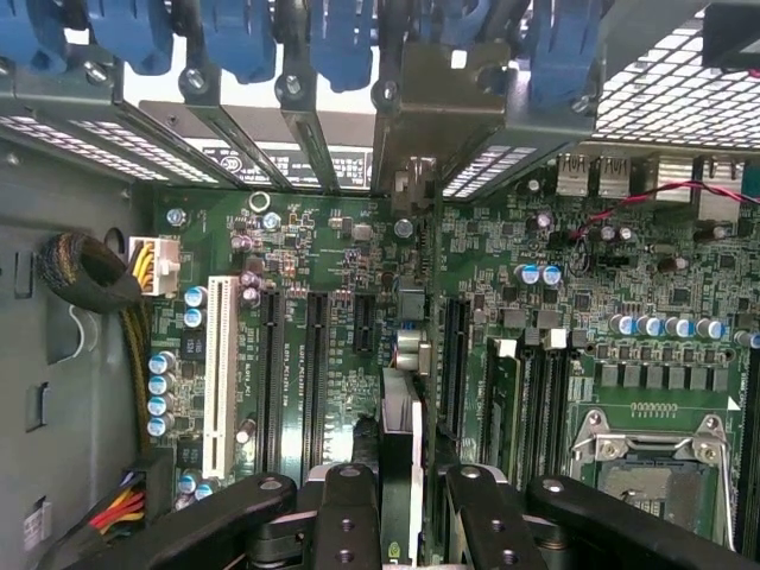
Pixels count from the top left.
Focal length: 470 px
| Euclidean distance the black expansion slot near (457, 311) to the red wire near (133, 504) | 6.0 inches |
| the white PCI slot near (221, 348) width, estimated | 0.5 inches |
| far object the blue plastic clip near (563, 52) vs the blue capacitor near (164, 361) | the blue capacitor |
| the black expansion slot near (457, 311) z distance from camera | 8.1 inches |
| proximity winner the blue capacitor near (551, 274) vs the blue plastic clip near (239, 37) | the blue plastic clip |
